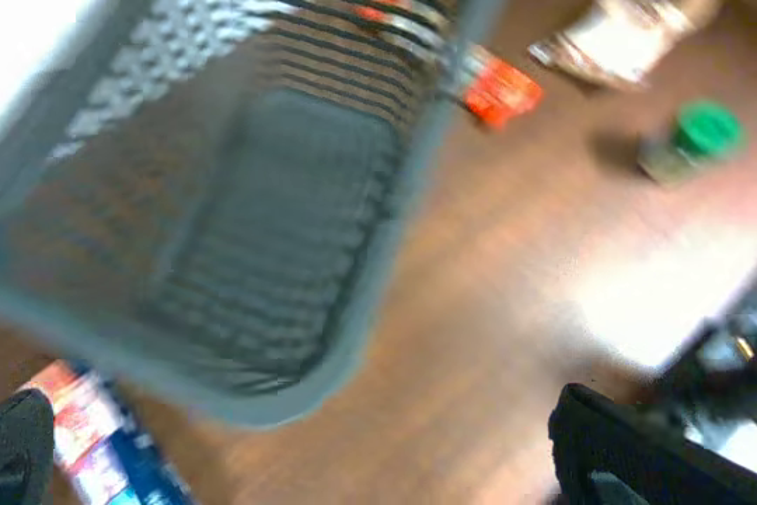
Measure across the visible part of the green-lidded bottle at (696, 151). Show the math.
Real size ~ 6.7 cm
Edge pixels: (674, 125), (709, 167)
Apparent size = sqrt((709 - 674)**2 + (167 - 125)**2) = 55 px
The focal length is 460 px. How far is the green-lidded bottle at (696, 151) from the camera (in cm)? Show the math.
Distance from the camera = focal length * real size / apparent size = 460 * 6.7 / 55 = 56.0 cm
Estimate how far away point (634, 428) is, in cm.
7.3
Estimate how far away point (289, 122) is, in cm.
62.5
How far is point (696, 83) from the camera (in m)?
0.654
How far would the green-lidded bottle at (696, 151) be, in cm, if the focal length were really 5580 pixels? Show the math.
Distance from the camera = focal length * real size / apparent size = 5580 * 6.7 / 55 = 679.7 cm
